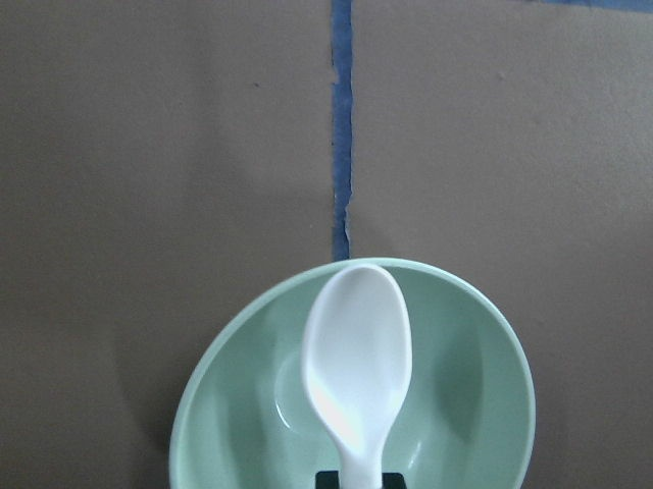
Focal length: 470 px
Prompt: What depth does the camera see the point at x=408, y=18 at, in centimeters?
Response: 21.3 cm

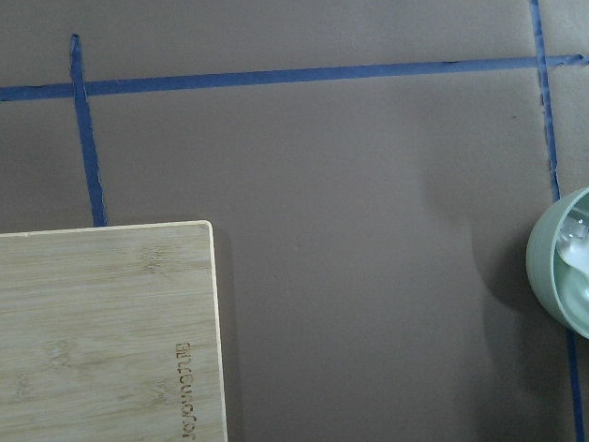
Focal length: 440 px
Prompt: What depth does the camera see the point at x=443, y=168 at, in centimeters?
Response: 38.1 cm

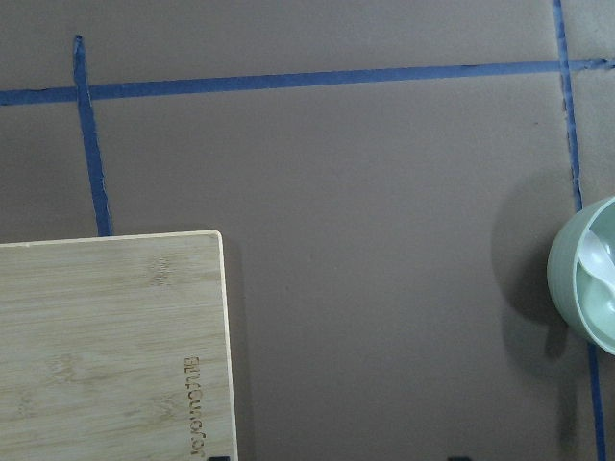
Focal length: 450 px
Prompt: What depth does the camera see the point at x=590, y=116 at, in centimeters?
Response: 41.0 cm

